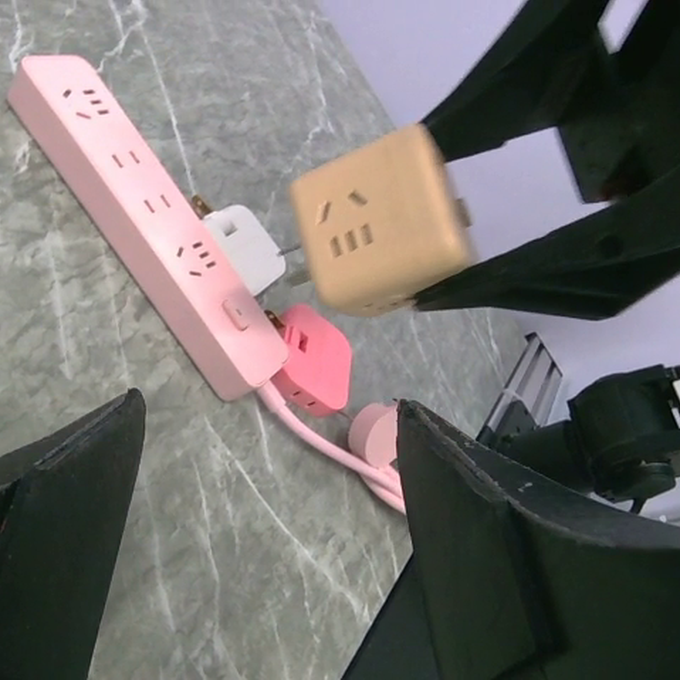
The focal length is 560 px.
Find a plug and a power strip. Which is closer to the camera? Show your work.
Plug: pixel (379, 212), depth ~ 20.1 cm
Power strip: pixel (60, 98), depth ~ 27.4 cm
Comparison: 20.1 < 27.4
Answer: plug
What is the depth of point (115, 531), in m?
0.129
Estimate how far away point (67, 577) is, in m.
0.101
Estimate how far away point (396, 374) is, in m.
0.443
